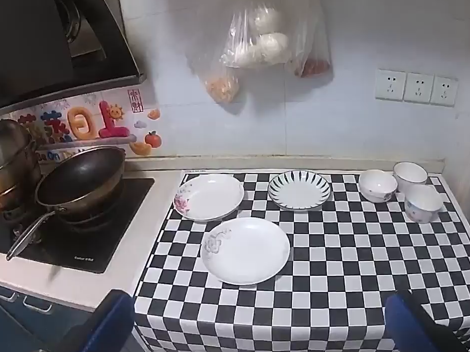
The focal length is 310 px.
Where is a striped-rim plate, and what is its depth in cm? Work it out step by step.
Pixel: (299, 189)
Endpoints: (268, 190), (330, 190)
Span in the image = 330 - 268 = 62 px
Actual span ≈ 18.5 cm
Distance from the camera = focal length * actual span / span in the image = 310 * 18.5 / 62 = 92.5 cm
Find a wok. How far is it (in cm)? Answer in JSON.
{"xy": [80, 182], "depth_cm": 87.2}
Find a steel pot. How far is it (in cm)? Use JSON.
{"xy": [0, 161], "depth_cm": 72.8}
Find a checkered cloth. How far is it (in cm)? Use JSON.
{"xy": [356, 277], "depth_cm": 65.0}
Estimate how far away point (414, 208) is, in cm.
74.2
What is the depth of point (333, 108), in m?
0.841
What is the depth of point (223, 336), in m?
0.596
